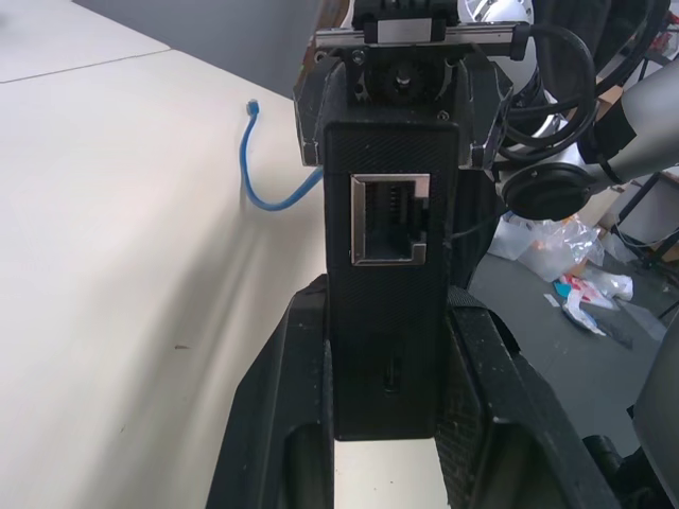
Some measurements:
how about the point at (551, 212), is it farther than 20 centimeters from the camera
(A) No
(B) Yes
B
The point at (258, 134) and the point at (524, 99): which one is nearer to the camera?
(A) the point at (258, 134)
(B) the point at (524, 99)
B
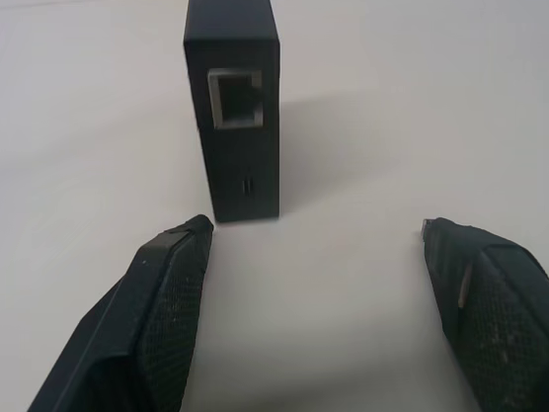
how about the point at (227, 316), is it farther than 5 centimeters from the camera
(A) No
(B) Yes
B
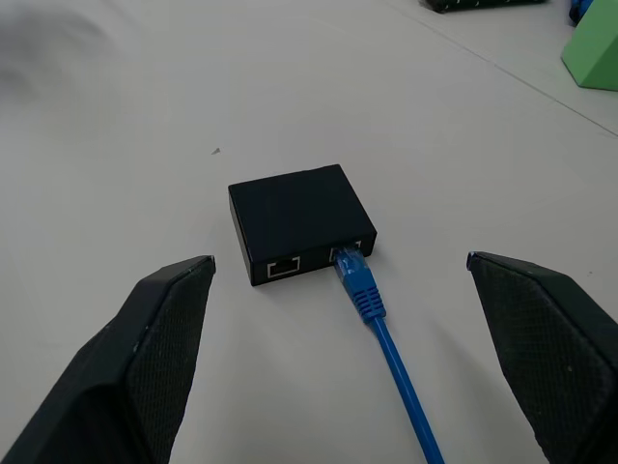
how about the point at (432, 425), is it farther than 10 centimeters from the camera
(A) Yes
(B) No
A
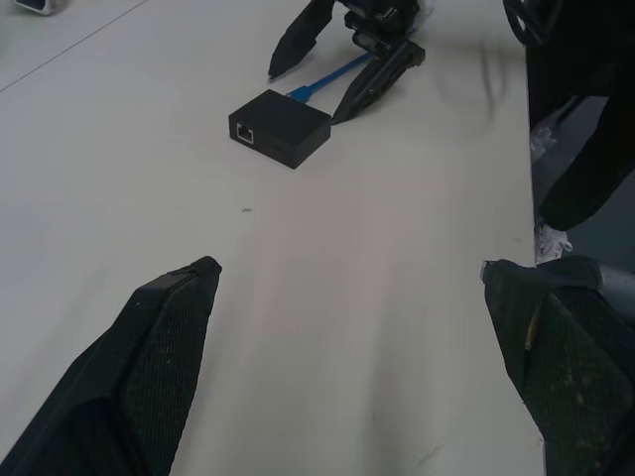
how about the point at (417, 311), is it farther than 30 centimeters from the camera
(A) No
(B) Yes
A
